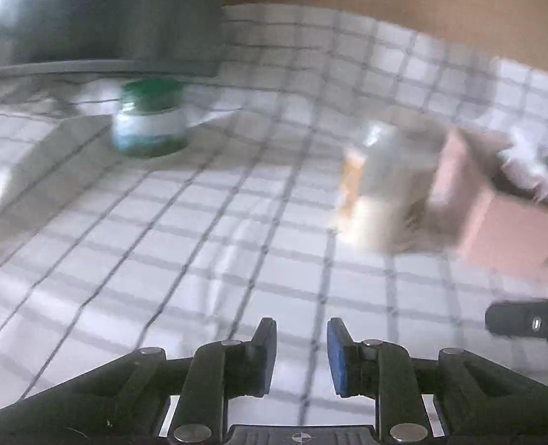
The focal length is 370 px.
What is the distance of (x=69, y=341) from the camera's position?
0.183 m

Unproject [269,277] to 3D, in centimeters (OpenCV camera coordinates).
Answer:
(-0.3, 3.7, 25.0)

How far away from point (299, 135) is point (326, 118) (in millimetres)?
40

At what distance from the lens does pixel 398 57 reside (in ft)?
1.304

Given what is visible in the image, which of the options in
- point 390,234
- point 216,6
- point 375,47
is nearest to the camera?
point 390,234

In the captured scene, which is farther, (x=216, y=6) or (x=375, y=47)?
(x=375, y=47)

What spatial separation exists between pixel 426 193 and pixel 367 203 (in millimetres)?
47

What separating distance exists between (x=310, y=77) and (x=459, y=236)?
0.267 m

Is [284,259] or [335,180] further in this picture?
[335,180]

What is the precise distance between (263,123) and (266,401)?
1.104ft

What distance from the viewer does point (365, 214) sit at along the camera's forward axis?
261mm

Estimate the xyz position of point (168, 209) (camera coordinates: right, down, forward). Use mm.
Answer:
(-91, -12, 310)

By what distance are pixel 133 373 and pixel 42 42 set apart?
1.652ft

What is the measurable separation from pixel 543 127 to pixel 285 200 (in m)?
0.376

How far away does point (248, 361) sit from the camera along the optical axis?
3.83 inches

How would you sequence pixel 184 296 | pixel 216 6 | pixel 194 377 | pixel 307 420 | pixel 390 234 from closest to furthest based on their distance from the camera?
pixel 194 377, pixel 307 420, pixel 184 296, pixel 390 234, pixel 216 6

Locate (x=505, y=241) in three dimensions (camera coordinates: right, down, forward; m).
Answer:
(0.181, 0.014, 0.248)

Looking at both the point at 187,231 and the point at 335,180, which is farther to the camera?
the point at 335,180

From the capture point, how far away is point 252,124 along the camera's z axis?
0.432 m

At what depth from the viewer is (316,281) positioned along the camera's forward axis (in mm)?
250

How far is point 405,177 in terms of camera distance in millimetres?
241

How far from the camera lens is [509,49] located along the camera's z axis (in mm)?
378

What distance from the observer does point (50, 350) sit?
0.175m
